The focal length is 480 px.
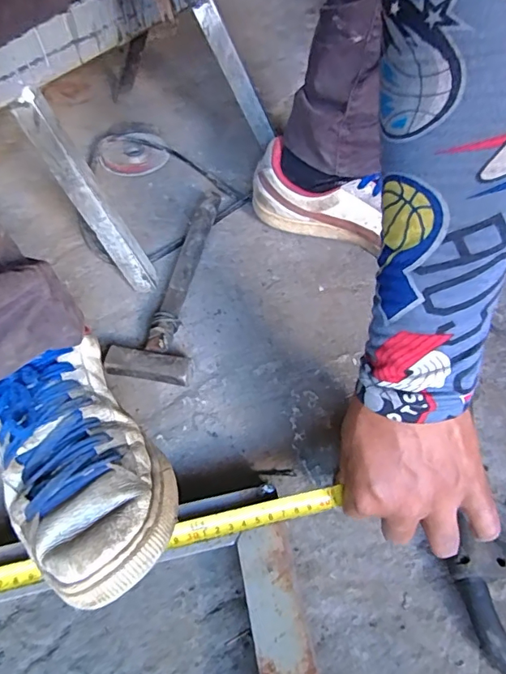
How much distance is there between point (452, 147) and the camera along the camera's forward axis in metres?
0.197

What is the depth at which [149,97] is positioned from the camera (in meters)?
0.777

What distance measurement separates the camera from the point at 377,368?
10.74 inches

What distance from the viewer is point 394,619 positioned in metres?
0.349

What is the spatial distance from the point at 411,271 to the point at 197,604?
0.954 feet

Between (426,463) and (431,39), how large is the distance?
0.220 m

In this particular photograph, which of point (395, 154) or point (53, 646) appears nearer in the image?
point (395, 154)

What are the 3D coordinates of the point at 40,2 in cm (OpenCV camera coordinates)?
(-15.3, -24.2, 36.4)

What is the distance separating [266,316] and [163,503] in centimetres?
26.1

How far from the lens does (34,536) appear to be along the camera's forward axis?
0.980ft

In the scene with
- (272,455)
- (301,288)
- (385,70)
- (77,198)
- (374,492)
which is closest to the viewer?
(385,70)

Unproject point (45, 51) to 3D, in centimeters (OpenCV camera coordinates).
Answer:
(-17.7, -24.6, 43.3)

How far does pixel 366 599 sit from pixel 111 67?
32.50 inches

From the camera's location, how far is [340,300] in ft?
1.731

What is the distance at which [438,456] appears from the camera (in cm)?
28.5

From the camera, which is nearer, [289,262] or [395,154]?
[395,154]

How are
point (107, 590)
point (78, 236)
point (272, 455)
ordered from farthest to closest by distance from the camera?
point (78, 236), point (272, 455), point (107, 590)

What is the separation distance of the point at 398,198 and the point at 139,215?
0.448m

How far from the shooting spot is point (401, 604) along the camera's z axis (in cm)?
35.3

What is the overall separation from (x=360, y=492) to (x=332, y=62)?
14.71 inches

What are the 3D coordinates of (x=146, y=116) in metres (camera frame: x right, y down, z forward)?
(-0.159, -0.334, 0.750)

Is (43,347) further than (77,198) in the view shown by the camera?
No

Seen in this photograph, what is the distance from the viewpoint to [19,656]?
1.155 ft
